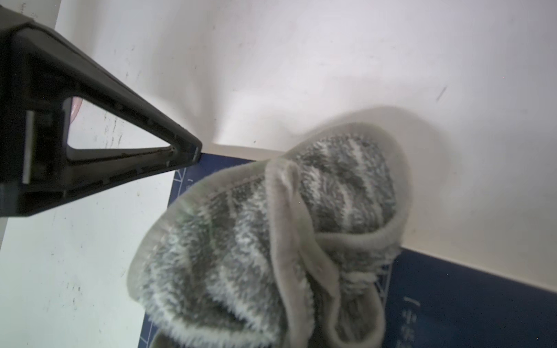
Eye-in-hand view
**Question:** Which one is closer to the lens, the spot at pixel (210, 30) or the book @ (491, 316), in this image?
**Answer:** The book @ (491, 316).

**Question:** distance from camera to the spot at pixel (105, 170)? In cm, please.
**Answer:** Roughly 11.9 cm.

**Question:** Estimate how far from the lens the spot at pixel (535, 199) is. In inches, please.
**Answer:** Roughly 2.8 in.

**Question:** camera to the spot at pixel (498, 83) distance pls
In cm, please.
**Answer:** Roughly 8.1 cm.

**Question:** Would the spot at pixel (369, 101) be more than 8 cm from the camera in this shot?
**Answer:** Yes.

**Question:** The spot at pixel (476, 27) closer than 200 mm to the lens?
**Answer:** Yes.

